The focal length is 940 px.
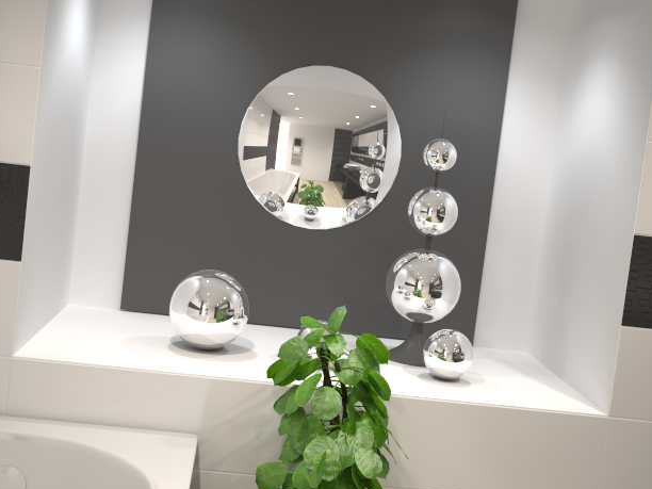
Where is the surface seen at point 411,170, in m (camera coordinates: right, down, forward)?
(0.33, -0.28, 3.59)

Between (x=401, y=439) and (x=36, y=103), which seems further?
(x=401, y=439)

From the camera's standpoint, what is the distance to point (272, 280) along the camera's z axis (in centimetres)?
360

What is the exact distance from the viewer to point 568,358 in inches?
129

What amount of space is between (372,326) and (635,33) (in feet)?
4.70

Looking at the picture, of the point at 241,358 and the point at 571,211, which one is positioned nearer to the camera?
the point at 241,358

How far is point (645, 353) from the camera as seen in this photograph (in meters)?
2.89

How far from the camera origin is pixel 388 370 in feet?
10.3

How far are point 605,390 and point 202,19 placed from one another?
191 cm

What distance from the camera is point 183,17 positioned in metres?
3.46

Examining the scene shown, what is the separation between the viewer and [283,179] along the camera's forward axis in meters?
3.52

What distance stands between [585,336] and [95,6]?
6.80 feet

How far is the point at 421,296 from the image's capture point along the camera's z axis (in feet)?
10.5

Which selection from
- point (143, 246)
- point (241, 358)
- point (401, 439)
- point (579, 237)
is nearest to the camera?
point (401, 439)

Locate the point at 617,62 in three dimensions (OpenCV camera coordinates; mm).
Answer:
(958, -599, 3102)

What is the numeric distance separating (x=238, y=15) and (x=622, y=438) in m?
1.97

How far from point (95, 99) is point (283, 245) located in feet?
2.93

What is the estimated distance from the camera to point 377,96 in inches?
139

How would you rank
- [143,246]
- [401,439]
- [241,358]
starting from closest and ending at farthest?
[401,439] → [241,358] → [143,246]

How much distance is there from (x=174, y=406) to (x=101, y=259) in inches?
38.1

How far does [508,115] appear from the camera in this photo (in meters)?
3.63

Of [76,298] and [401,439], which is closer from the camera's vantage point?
[401,439]

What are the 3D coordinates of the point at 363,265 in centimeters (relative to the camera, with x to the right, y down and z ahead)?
(14, 8, 362)
